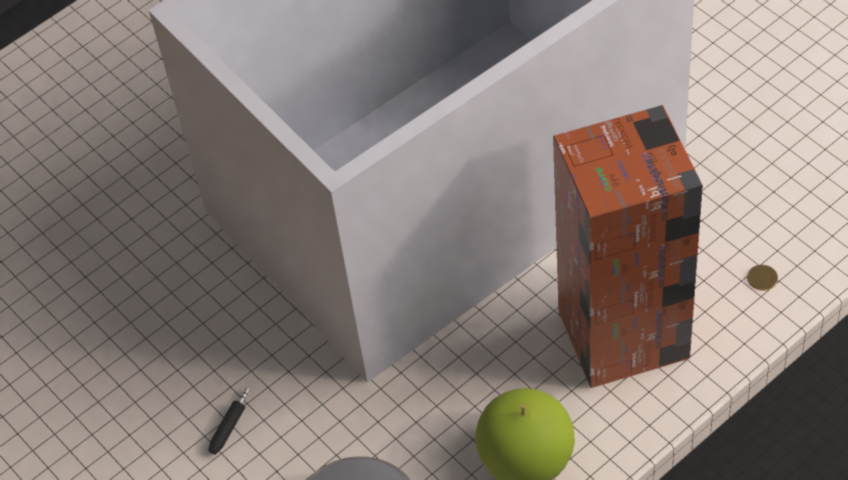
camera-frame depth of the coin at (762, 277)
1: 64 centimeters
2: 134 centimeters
2: 134 centimeters
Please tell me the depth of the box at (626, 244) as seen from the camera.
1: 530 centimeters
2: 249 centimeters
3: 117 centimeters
3: 117 centimeters
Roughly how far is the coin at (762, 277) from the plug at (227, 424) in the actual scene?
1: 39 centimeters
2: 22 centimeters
1: 39 centimeters
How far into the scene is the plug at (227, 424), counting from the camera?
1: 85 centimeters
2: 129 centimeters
2: 129 centimeters
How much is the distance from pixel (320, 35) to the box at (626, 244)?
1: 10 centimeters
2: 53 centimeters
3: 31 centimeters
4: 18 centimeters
3: 31 centimeters
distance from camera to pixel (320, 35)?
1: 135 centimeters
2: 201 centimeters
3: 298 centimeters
1: 135 centimeters
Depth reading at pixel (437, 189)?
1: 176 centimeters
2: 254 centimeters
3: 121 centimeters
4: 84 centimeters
3: 121 centimeters
